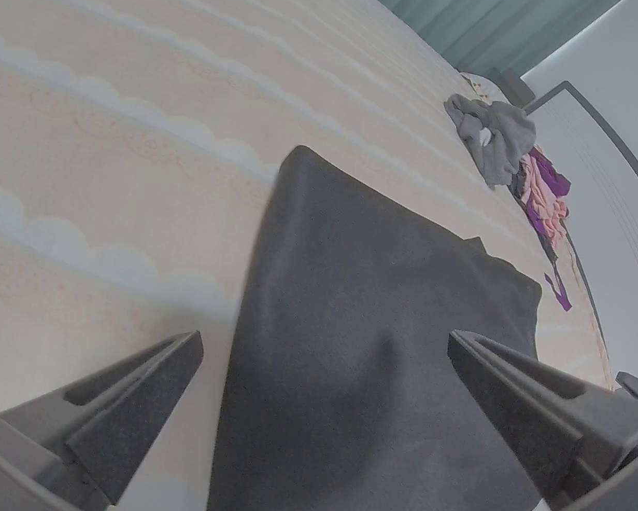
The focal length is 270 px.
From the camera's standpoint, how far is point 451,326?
0.18m

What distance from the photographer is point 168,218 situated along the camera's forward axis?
10.5cm

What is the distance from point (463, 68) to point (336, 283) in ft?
6.04

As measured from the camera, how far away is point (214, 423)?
0.09 meters

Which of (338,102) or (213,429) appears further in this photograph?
(338,102)

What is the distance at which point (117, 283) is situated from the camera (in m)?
0.09

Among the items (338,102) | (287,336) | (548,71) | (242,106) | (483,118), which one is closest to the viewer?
(287,336)

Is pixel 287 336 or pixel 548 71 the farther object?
pixel 548 71

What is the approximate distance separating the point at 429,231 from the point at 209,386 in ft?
0.56

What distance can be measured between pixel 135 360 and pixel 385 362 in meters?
0.11

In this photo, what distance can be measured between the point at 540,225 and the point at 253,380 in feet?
2.39

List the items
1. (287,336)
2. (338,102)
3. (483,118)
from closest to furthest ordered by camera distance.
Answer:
(287,336) < (338,102) < (483,118)

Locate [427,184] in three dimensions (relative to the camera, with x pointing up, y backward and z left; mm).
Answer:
(71, -258, -112)

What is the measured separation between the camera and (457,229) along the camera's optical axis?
261mm

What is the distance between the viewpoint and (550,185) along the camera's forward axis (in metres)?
0.51

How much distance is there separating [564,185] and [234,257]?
77.1 cm

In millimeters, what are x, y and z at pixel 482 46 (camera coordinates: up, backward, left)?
(1191, -1124, -977)

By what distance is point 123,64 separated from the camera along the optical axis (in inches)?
4.24

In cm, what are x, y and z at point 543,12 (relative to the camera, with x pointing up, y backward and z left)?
(128.0, -80.9, -126.7)

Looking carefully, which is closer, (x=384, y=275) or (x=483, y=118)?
(x=384, y=275)

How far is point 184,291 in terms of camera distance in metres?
0.10

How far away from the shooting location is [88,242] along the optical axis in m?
0.08

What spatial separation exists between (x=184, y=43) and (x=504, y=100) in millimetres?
1281
